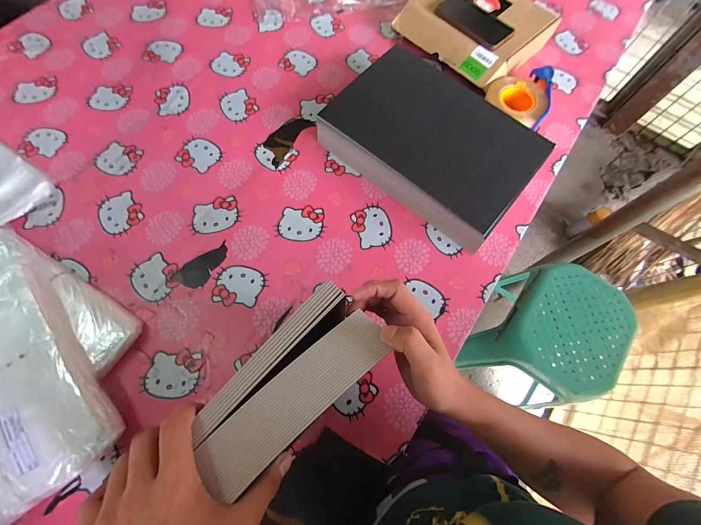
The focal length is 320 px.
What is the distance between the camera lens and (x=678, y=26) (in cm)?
95.6

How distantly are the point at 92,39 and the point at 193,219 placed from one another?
1.905 ft

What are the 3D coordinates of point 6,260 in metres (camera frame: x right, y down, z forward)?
(-0.572, -0.004, 0.538)

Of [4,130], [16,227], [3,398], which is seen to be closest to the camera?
[3,398]

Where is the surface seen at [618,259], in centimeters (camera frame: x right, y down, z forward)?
(118.3, -1.5, 143.1)

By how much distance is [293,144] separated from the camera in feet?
2.19

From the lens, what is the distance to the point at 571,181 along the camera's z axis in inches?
58.76

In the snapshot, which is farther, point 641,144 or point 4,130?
point 641,144

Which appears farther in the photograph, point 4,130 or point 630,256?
point 630,256

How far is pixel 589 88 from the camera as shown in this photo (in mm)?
755

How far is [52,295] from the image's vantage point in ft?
1.64

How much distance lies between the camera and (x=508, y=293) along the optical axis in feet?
4.47

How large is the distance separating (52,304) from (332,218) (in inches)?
18.01

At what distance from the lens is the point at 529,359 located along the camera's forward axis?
834 mm

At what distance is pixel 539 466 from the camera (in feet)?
1.04

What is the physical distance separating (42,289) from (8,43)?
2.290 ft

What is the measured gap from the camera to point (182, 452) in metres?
0.23

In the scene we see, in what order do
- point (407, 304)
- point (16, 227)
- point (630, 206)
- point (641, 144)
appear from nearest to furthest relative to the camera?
point (407, 304) < point (16, 227) < point (630, 206) < point (641, 144)

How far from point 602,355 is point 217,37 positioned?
124.8 cm

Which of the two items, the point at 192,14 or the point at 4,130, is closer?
the point at 4,130

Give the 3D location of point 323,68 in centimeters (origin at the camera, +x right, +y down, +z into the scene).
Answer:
(-6.2, -45.0, 75.1)

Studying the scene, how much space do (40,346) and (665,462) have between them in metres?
1.29

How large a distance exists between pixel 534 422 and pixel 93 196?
785 mm
